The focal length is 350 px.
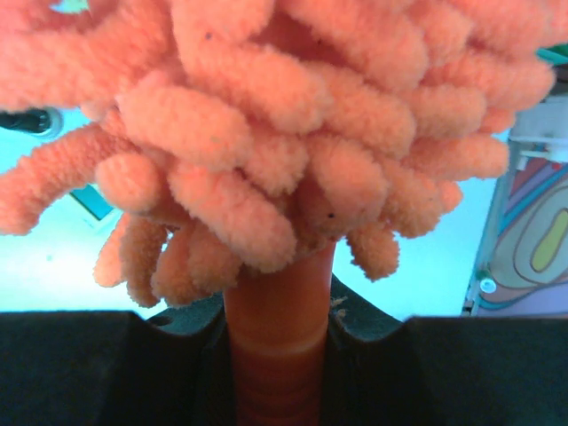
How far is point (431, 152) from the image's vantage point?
0.06 meters

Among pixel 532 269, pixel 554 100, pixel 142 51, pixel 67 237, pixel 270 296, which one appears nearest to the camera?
pixel 142 51

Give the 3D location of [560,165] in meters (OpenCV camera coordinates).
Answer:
(0.382, -0.071, 0.480)

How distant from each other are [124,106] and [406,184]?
4.7 cm

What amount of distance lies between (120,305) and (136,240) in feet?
1.31

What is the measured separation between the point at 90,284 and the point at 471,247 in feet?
1.68

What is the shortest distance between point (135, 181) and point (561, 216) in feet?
1.89

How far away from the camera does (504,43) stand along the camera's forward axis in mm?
55

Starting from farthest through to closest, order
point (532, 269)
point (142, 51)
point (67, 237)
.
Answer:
point (532, 269)
point (67, 237)
point (142, 51)

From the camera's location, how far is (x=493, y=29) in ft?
0.17

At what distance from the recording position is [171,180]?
2.21 inches

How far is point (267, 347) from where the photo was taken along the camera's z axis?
0.08m

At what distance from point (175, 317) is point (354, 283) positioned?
423 mm

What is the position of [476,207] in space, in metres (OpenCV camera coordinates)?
(0.275, -0.014, 0.498)

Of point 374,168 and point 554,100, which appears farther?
point 554,100

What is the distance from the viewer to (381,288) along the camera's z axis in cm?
49.3

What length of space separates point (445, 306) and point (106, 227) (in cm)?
47.5

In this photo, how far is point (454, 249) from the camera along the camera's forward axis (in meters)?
0.51

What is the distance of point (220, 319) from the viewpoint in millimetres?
84

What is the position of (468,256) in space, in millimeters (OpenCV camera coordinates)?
(272, 59, 513)

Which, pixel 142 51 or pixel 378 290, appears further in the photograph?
pixel 378 290

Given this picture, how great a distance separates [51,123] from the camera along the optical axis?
35.9 cm

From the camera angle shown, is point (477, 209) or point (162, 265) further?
point (477, 209)
